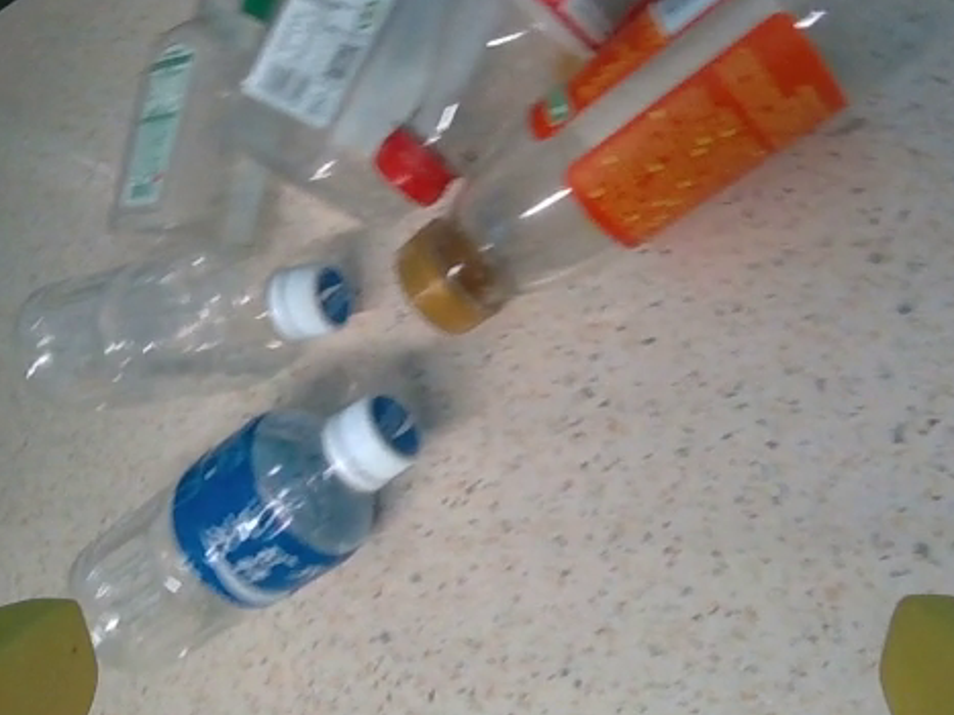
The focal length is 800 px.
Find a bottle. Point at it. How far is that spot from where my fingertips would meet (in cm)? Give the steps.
Where the fingertips would meet: at (484, 638), depth ≈ 9.3 cm
Bottle: at (272, 507), depth ≈ 27.3 cm
Forward = object depth - fingertip depth = 27.3 - 9.3 = 18.0 cm
Right of the fingertips ≈ -7.0 cm
Down from the fingertips ≈ 2.2 cm
Straight-line distance = √(forward² + right² + down²) = √(18.0² + (-7.0)² + 2.2²) = 19.4 cm
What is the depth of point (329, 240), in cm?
36.7
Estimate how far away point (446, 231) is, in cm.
28.0
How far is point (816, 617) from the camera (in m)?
0.226
